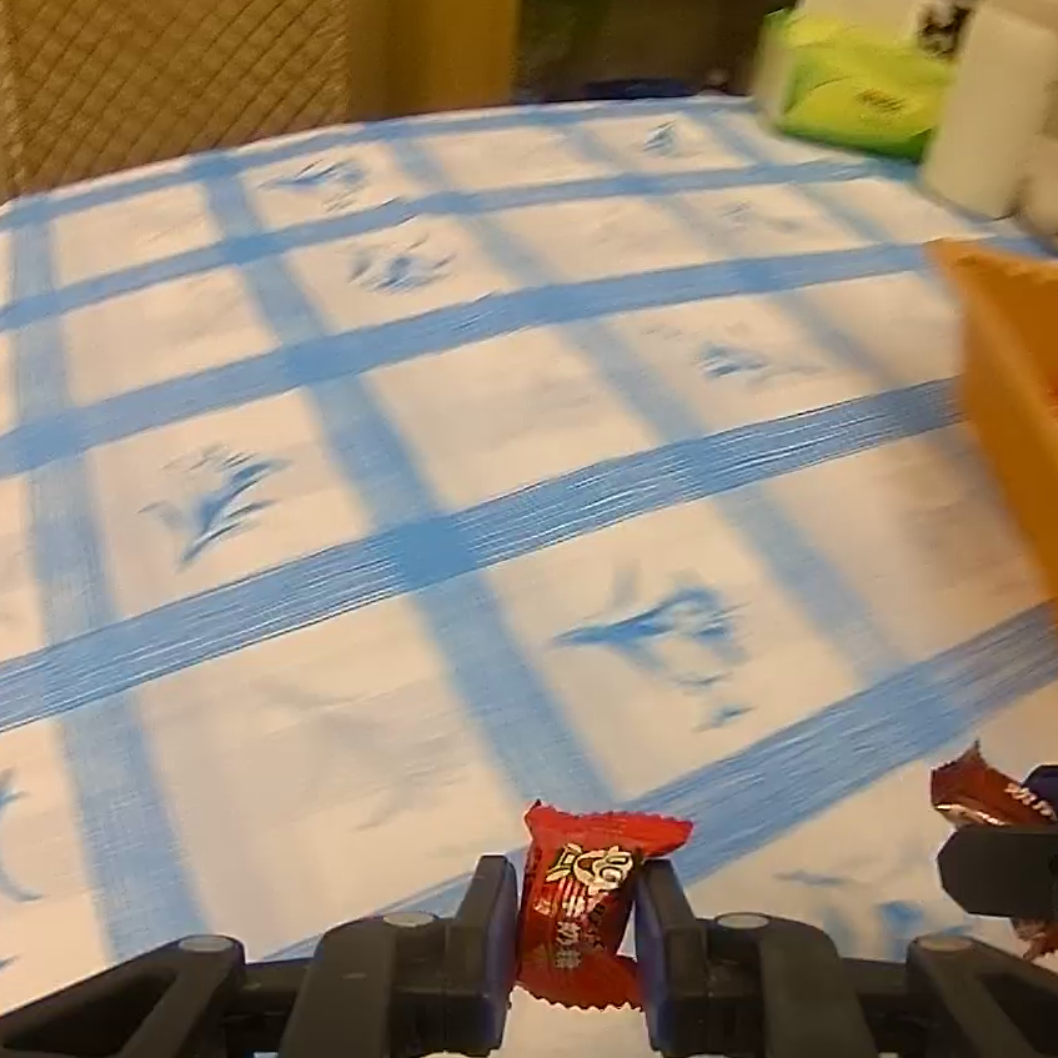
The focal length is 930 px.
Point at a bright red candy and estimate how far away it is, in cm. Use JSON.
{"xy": [582, 922], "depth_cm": 14.8}
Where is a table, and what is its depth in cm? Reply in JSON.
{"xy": [352, 560], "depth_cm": 29.2}
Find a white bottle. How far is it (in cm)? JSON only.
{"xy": [998, 93], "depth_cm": 48.1}
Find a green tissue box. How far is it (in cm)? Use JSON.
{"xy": [853, 79], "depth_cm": 54.8}
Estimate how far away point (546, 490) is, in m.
0.32
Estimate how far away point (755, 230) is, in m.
0.48
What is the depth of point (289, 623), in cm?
27.4
